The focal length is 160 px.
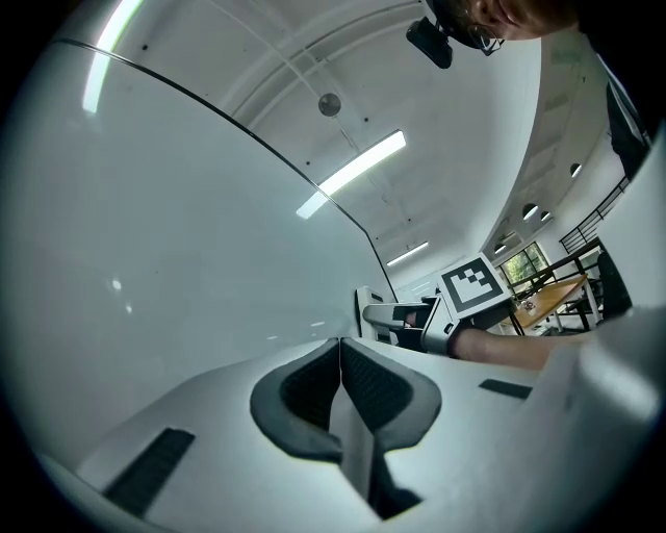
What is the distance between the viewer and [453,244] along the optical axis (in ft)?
14.38

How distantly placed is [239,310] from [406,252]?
519.0cm

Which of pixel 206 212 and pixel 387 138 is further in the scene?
pixel 387 138

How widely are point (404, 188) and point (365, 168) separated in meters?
1.98

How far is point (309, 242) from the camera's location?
26.1 centimetres

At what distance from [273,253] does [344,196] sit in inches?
125.89

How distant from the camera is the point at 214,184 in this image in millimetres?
143

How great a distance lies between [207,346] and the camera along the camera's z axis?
8.1 cm

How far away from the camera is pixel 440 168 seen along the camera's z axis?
269.0 cm

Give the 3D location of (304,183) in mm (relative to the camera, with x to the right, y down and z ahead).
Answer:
(-80, -201, 369)

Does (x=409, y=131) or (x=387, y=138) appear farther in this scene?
(x=409, y=131)

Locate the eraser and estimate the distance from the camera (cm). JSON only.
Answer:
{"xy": [366, 313], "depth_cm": 21.8}

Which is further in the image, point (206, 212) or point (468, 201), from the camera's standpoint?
point (468, 201)

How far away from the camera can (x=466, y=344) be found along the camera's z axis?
10.2 cm

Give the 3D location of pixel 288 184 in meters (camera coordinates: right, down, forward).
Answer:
(-0.098, -0.161, 0.296)

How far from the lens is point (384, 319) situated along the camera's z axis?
18.6 centimetres

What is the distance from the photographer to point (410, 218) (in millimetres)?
4080

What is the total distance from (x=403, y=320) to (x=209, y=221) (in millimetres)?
229
